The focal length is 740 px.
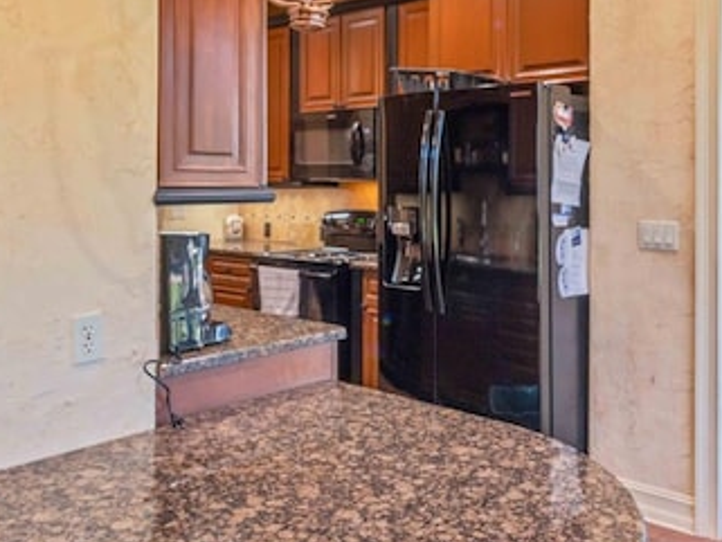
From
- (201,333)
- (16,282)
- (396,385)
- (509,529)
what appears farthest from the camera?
(396,385)

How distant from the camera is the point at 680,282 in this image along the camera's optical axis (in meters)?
2.79

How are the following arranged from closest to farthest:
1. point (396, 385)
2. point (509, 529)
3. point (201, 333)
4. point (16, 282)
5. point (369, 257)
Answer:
point (509, 529), point (16, 282), point (201, 333), point (396, 385), point (369, 257)

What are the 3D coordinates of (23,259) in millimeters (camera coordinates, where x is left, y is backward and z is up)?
(702, -1654, 31)

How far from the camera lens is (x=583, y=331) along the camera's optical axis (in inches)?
123

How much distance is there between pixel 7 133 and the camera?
1.60 meters

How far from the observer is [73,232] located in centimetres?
172

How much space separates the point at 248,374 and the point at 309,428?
354mm

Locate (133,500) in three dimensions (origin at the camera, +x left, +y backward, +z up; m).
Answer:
(0.41, -1.46, -0.41)

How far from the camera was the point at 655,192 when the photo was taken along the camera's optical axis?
9.26 feet

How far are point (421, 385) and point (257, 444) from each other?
182 centimetres

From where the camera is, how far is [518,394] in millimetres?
3037

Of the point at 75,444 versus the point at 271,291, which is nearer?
the point at 75,444

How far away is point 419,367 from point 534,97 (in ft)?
4.42

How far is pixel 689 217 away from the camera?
2728 millimetres

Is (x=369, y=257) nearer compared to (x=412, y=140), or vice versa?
(x=412, y=140)

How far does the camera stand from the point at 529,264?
2.94 metres

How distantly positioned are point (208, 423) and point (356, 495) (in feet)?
2.02

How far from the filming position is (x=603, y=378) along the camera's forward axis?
10.1 ft

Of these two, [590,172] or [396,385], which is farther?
[396,385]

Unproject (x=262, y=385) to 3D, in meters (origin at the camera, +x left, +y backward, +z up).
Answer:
(0.26, -2.12, -0.31)

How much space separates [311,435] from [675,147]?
185cm

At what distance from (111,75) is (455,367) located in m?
2.02
